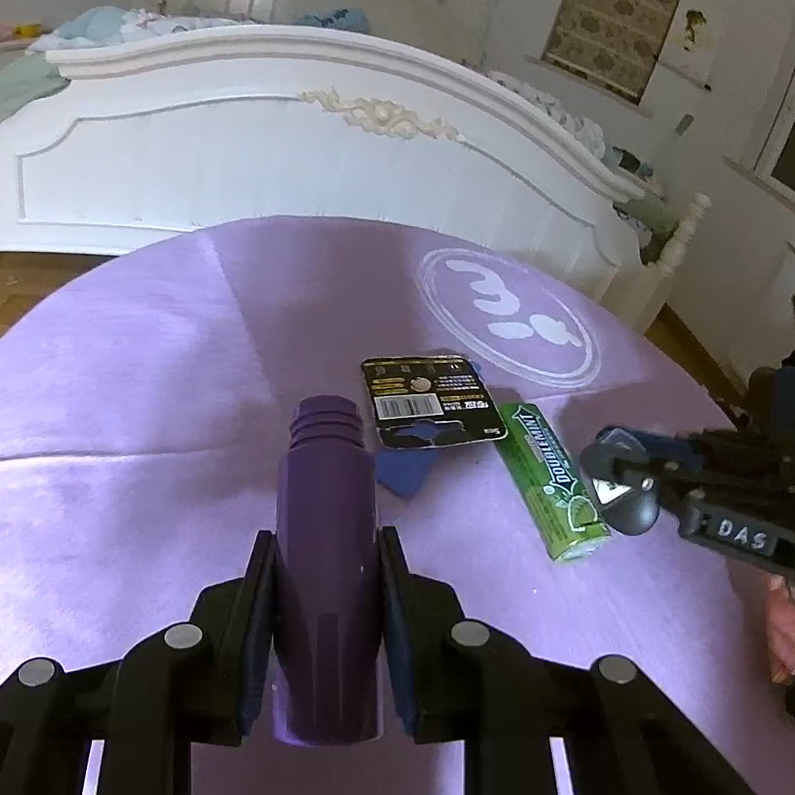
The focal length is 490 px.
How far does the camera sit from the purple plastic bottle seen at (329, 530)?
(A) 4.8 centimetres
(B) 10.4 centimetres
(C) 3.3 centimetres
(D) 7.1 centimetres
(B)
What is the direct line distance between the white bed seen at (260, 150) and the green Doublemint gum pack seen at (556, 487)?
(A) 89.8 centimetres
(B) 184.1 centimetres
(A)
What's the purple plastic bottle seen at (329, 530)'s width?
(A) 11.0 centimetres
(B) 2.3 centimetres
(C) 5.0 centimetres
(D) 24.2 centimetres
(B)
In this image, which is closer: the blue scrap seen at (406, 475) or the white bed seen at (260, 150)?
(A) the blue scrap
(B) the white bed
(A)
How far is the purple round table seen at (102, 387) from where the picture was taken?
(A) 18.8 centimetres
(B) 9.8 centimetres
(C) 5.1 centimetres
(A)
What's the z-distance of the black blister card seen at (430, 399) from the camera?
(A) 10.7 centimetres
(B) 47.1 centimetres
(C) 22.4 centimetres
(C)
